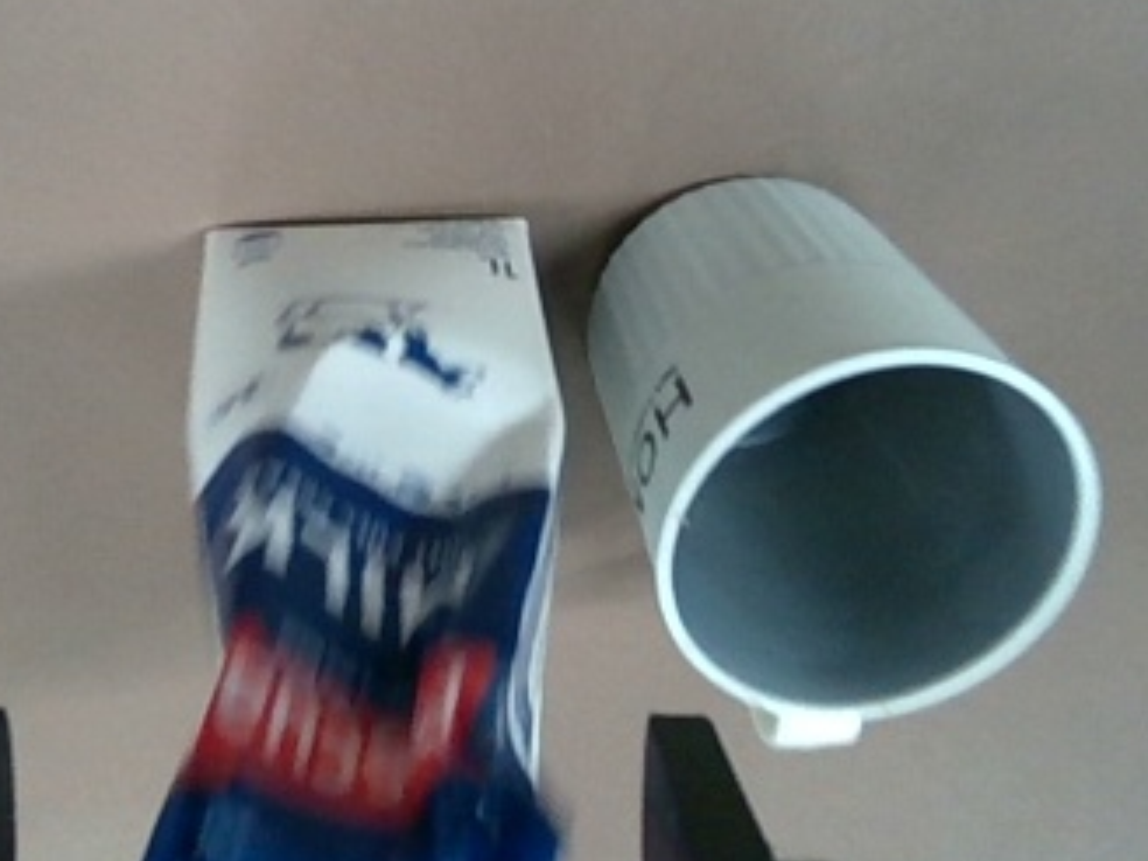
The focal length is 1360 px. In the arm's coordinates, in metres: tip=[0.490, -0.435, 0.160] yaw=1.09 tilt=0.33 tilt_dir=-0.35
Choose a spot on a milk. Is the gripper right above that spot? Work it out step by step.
Milk: pixel (358, 677)
Going straight down, the gripper lands at: (324, 818)
Offset right in the picture ~ 0.005 m
Offset up in the picture ~ 0.010 m
Picture right, in the arm's axes = (cos(yaw), sin(yaw)) = (cos(1.09), sin(1.09)) = (0.462, 0.887)
Picture up, in the arm's axes = (-sin(yaw), cos(yaw)) = (-0.887, 0.462)
Move = offset right * picture right + offset up * picture up = 0.005 * (0.462, 0.887) + 0.010 * (-0.887, 0.462) = (-0.007, 0.009) m
New position = tip + move = (0.490, -0.435) + (-0.007, 0.009) = (0.483, -0.426) m
Length of the move = sqrt((-0.007)**2 + 0.009**2) = 0.011 m
Lined up (within 0.02 m)? 0.011 < 0.02, so yes
